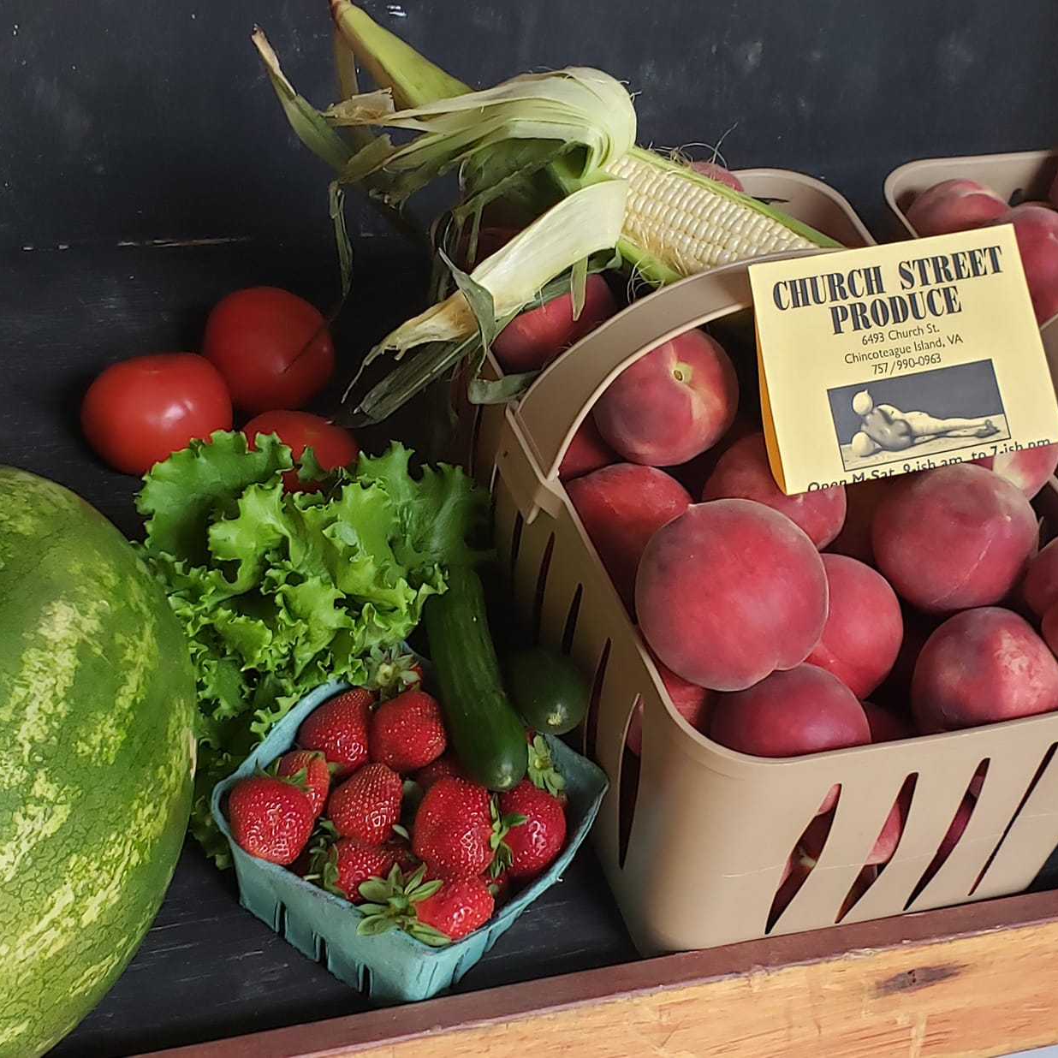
measured depth of the tan plastic berry basket seen at [972, 168] (inches): 39.8
Distance (the cucumber seen at [473, 685], pixel [194, 410]) (inches): 11.1
the cucumber seen at [473, 685] depth from viewpoint (inches): 31.1
the green cardboard berry basket seen at [340, 918] camera distance (inches): 28.7
the yellow sign card depth value (inches): 30.4
camera depth of the peach seen at [729, 593] (inches): 27.7
closer: pixel [537, 337] or pixel [194, 410]: pixel [537, 337]
range to the green leafy lettuce (inches): 31.6
